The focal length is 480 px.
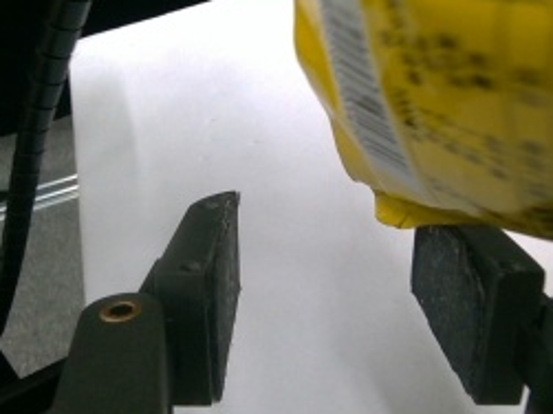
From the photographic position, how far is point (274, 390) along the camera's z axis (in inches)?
6.34

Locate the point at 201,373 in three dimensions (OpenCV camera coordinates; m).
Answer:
(-0.012, 0.027, 0.077)

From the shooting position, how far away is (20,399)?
0.064 m

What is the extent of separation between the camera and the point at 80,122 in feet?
0.879

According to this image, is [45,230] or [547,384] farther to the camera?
[45,230]

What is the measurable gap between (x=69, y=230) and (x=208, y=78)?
0.955 metres

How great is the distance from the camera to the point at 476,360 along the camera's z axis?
0.078 metres

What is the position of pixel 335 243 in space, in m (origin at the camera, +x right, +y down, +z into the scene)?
(0.024, 0.015, 0.195)

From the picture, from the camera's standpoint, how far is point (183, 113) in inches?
10.19

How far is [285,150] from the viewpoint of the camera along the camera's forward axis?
0.232m

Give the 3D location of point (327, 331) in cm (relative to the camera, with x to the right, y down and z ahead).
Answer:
(1.8, 4.5, 17.2)

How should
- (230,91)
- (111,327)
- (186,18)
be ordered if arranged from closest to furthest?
(111,327)
(230,91)
(186,18)

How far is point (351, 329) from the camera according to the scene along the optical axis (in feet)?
0.561

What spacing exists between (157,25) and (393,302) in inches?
9.47

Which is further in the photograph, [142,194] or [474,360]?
[142,194]

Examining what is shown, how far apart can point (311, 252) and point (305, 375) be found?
50mm

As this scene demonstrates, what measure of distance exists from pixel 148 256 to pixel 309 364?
0.083 m

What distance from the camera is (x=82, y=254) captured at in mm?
211

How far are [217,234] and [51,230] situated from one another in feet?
3.790

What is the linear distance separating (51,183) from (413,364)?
1.218 meters

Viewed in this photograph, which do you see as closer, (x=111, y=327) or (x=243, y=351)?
(x=111, y=327)

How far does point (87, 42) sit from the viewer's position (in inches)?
12.39

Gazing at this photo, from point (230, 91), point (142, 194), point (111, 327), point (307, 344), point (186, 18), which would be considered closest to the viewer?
point (111, 327)
